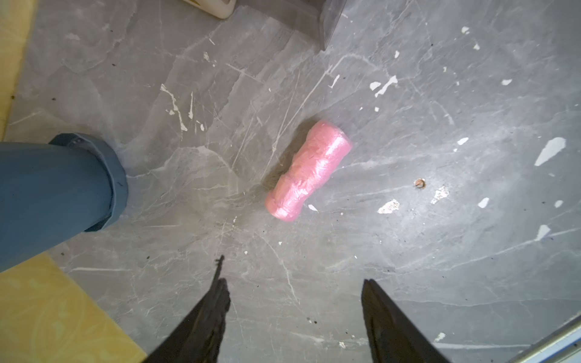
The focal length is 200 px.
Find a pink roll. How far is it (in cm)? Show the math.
Location: (327, 145)
Edges: (273, 215), (338, 128)
Span in pixels = sqrt((338 - 273)**2 + (215 - 128)**2) = 109 px
Physical span ~ 10.1 cm
Depth = focal length * physical span / span in pixels = 200 * 10.1 / 109 = 18.5 cm
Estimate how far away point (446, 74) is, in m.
0.18
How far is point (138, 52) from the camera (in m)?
0.25
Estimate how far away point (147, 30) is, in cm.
24.4
